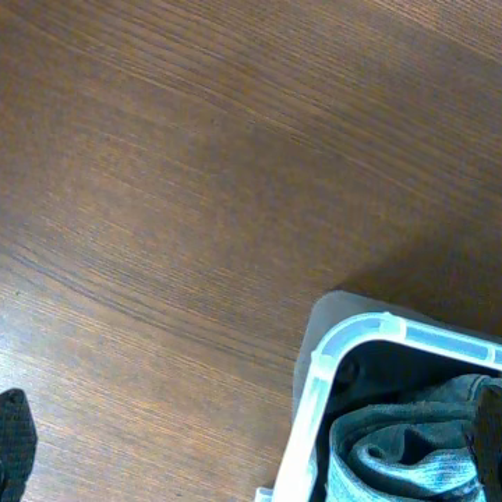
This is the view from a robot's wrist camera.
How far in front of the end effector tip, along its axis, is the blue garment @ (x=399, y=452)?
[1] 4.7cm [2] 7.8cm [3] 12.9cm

[2]

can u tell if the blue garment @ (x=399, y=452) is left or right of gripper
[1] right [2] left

[1]

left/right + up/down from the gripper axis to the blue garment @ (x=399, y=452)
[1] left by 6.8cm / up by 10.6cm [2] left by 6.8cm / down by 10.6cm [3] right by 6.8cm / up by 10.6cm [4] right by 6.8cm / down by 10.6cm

[4]

